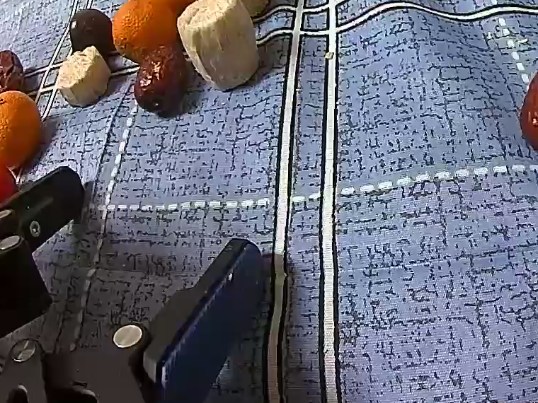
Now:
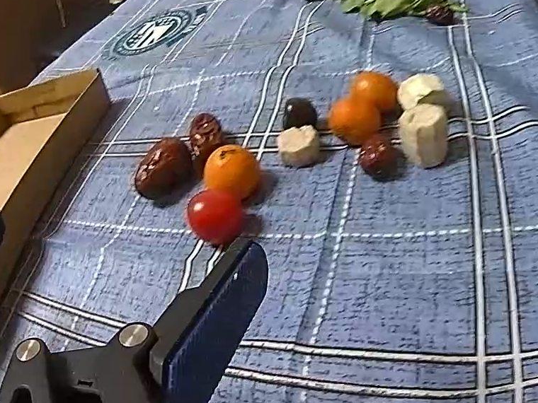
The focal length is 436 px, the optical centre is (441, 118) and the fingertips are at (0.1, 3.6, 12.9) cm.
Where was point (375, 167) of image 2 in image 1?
[151, 97]
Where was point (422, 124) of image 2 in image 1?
[201, 25]
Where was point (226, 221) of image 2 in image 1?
out of view
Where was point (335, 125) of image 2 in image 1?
[117, 39]
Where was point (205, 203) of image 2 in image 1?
out of view
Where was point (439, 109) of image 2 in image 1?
out of view
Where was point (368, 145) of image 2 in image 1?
[143, 65]
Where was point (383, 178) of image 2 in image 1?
[167, 112]
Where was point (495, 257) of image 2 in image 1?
[306, 249]
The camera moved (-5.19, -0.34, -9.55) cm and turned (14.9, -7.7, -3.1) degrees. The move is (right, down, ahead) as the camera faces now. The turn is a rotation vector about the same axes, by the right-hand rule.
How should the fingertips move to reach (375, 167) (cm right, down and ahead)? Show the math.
Match in image 1: (151, 97)
Lens distortion: too large to triangulate
Depth ~ 24.0 cm
Right of the camera = (x - centre x) * depth / focal length = (375 - 441) * 24.0 / 436 = -3.6 cm
Down from the camera = (y - centre y) * depth / focal length = (167 - 118) * 24.0 / 436 = 2.7 cm
From the fingertips = (right, down, depth) - fingertips = (-3.6, 2.7, 24.0) - (0.1, 3.6, 12.9) = (-3.7, -0.9, 11.1) cm
Would the fingertips close on that exact spot? no
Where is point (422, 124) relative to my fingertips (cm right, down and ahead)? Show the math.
Match in image 1: (201, 25)
Lens distortion: too large to triangulate
Depth ~ 23.8 cm
Right of the camera = (x - centre x) * depth / focal length = (422 - 441) * 23.8 / 436 = -1.0 cm
Down from the camera = (y - centre y) * depth / focal length = (124 - 118) * 23.8 / 436 = 0.3 cm
From the fingertips = (right, down, depth) - fingertips = (-1.0, 0.3, 23.8) - (0.1, 3.6, 12.9) = (-1.1, -3.3, 10.9) cm
Would the fingertips close on that exact spot? no
